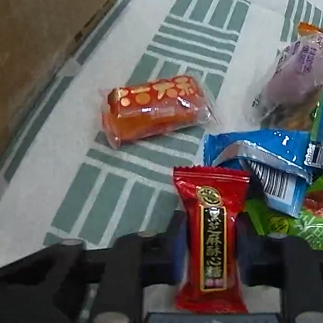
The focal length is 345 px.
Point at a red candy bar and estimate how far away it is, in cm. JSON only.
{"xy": [211, 237], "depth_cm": 12.9}
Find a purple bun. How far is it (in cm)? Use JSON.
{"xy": [304, 70], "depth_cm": 17.8}
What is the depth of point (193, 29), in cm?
23.5
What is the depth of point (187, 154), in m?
0.184
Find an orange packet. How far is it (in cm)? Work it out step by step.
Pixel: (153, 109)
Opposite edges: (101, 121), (209, 94)
Apparent size = √((209 - 101)² + (121 - 94)²) = 111 px
Actual size ≈ 6.1 cm
Distance = focal length × actual size / apparent size = 345 × 6.1 / 111 = 19.0 cm
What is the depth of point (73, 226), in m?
0.153
